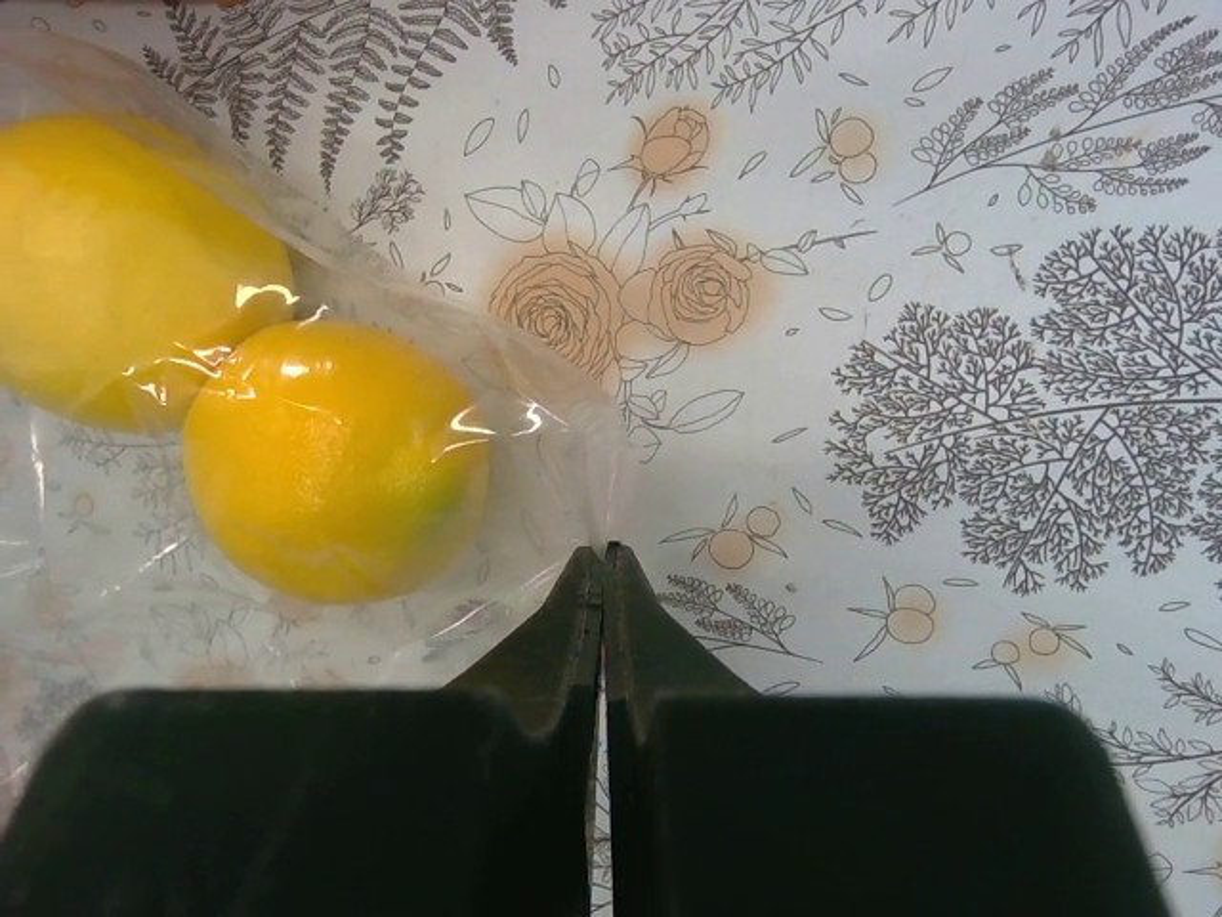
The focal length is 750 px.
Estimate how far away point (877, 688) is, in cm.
18.8
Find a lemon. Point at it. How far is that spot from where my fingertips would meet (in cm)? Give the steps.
Where the fingertips would meet: at (604, 563), depth ≈ 14.9 cm
Lemon: at (337, 447), depth ≈ 16.1 cm
Forward = object depth - fingertip depth = 16.1 - 14.9 = 1.2 cm
Right of the fingertips ≈ -5.8 cm
Down from the fingertips ≈ -2.3 cm
Total distance = √(forward² + right² + down²) = √(1.2² + (-5.8)² + (-2.3)²) = 6.4 cm
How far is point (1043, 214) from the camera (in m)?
0.172
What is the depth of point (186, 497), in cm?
24.1
